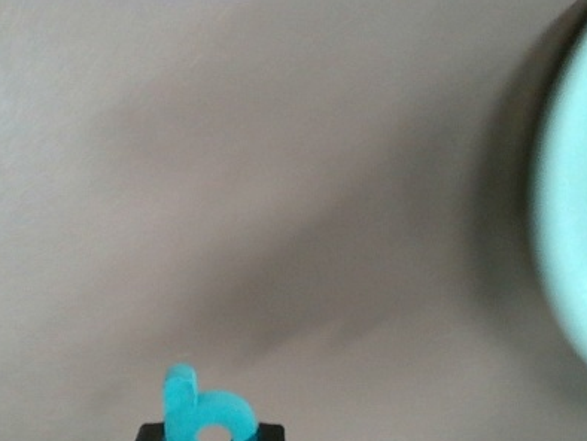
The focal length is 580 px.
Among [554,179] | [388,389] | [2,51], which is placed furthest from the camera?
[388,389]

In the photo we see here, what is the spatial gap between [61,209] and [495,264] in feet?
0.56

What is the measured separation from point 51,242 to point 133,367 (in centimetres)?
5.7

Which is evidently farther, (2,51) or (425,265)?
(425,265)

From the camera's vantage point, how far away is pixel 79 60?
0.19 meters

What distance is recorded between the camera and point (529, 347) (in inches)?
9.85

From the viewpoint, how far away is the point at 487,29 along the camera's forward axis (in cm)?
22.0

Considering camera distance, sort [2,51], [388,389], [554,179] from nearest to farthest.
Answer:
[2,51]
[554,179]
[388,389]

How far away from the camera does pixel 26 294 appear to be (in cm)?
20.3

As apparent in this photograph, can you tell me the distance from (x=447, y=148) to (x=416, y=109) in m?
0.02

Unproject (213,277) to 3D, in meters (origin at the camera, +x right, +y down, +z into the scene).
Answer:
(-0.030, 0.022, 0.217)

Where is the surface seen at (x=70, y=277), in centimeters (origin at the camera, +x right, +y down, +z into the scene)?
(-8.2, 2.1, 20.6)

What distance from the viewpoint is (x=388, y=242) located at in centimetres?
22.8

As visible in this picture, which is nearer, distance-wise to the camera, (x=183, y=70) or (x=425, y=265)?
(x=183, y=70)

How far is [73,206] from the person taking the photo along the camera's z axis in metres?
0.20

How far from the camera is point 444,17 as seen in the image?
0.710ft

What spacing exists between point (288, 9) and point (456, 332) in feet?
0.47

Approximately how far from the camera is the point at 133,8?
0.19m

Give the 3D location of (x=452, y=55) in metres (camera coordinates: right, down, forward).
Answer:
(0.058, -0.060, 0.220)

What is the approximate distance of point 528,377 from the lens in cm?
25.3

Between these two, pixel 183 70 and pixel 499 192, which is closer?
pixel 183 70

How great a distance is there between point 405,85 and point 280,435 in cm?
13.5

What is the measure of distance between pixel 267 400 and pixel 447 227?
0.327ft
